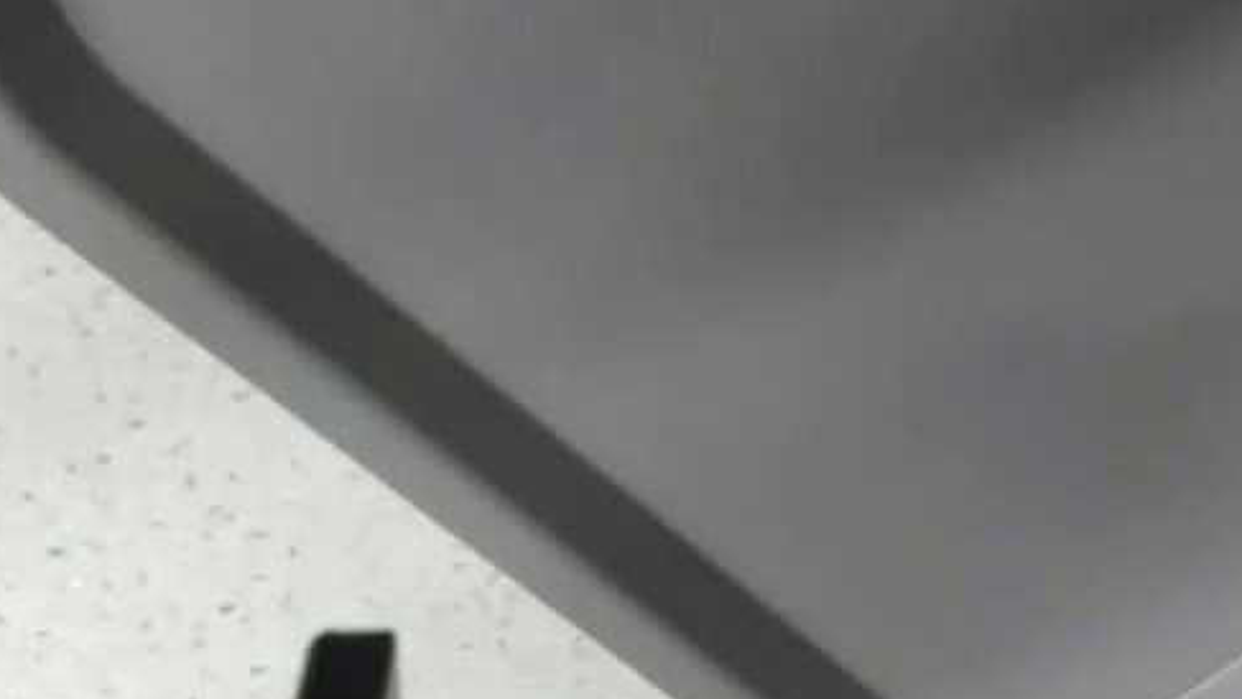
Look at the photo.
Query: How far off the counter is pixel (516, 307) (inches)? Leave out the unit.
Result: 0.0
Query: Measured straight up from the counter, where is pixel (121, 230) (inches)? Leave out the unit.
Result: 0.6
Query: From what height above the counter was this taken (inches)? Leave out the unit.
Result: 10.5
